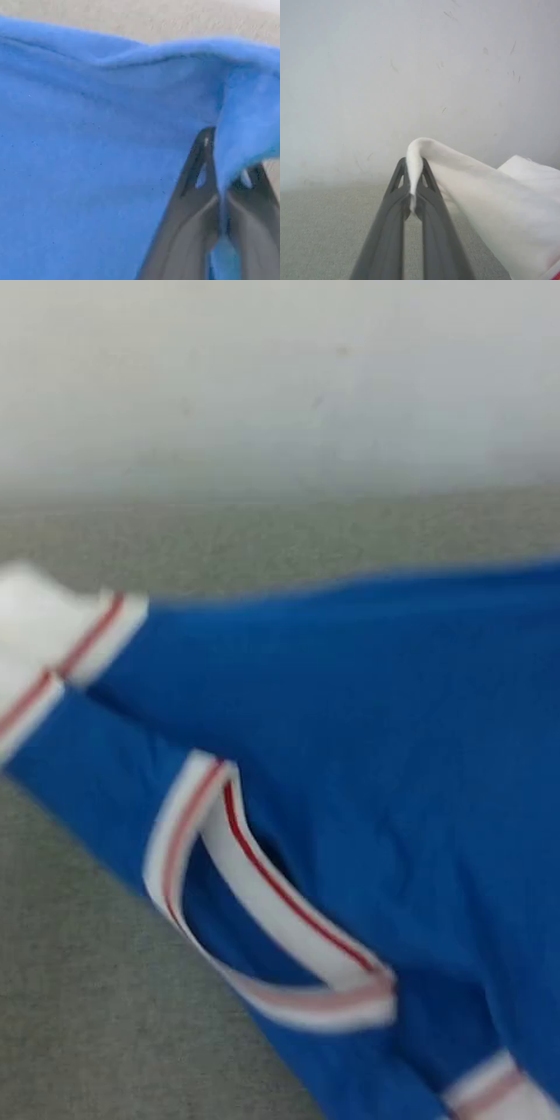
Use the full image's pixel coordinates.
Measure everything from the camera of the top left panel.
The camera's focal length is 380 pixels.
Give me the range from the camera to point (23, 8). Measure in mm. Approximately 381mm.
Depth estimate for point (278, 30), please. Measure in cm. Close to 32.8cm.
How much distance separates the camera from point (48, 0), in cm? Estimated at 38.4cm.
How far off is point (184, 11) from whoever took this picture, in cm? It's 35.7cm away.
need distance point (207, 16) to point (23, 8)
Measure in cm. My estimate is 17.7cm.
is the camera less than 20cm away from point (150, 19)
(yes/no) No.
